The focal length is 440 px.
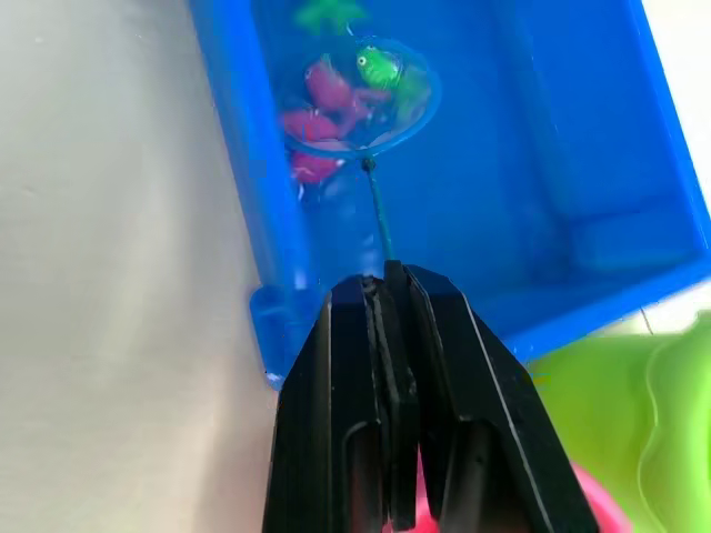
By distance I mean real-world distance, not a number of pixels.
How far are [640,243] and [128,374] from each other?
246mm

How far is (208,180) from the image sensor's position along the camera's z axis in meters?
0.195

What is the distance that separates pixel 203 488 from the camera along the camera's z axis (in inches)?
6.99

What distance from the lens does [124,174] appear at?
18.4 centimetres

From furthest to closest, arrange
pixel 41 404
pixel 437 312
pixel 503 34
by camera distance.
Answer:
pixel 503 34 → pixel 41 404 → pixel 437 312

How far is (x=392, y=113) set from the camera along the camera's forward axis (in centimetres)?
20.4

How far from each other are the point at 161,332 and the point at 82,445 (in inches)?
1.94

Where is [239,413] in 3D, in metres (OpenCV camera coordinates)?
(-0.048, 0.065, 0.187)

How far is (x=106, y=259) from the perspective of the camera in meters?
0.176

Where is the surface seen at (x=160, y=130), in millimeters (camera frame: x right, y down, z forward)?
(-84, -57, 192)

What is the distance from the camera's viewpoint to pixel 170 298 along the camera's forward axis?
0.601 ft

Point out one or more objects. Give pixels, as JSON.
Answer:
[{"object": "net", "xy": [372, 99]}]

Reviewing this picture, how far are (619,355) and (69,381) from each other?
0.237m

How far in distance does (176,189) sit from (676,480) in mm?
229

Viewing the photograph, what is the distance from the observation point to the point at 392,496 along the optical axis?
0.065 m

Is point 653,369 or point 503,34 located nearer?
point 653,369

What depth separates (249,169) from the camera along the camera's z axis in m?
0.130

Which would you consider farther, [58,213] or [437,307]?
[58,213]
